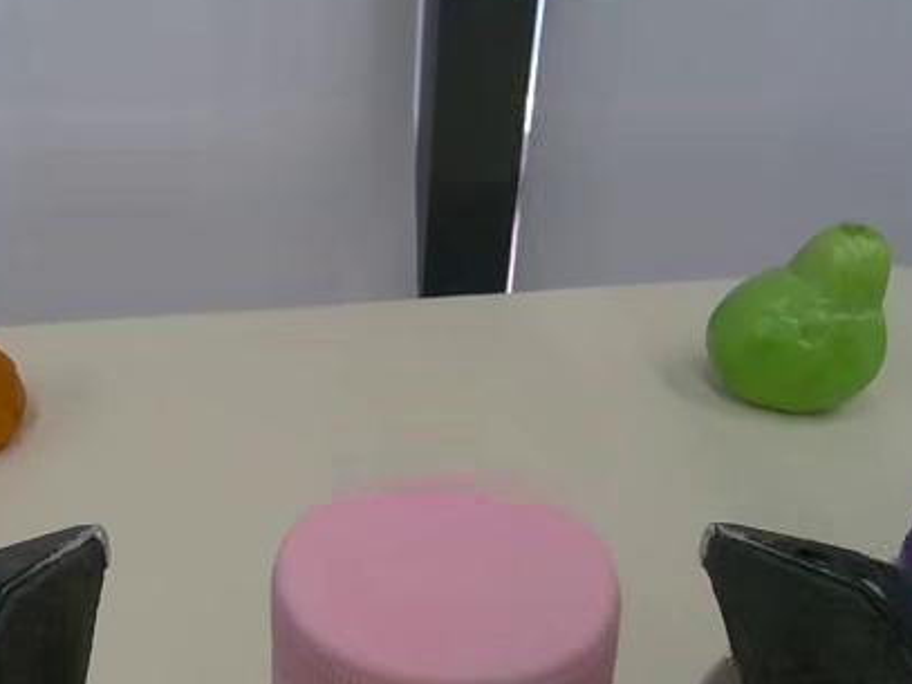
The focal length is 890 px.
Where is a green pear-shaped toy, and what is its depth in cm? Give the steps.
Position in the image: (796, 339)
Opposite edges: (776, 269), (856, 393)
Apparent size = sqrt((856 - 776)**2 + (393 - 269)**2) = 148 px
True size ~ 6.7 cm
Distance from the camera = focal length * true size / apparent size = 890 * 6.7 / 148 = 40.3 cm
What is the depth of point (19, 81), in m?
0.572
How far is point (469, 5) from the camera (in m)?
0.588
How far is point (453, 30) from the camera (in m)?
0.596
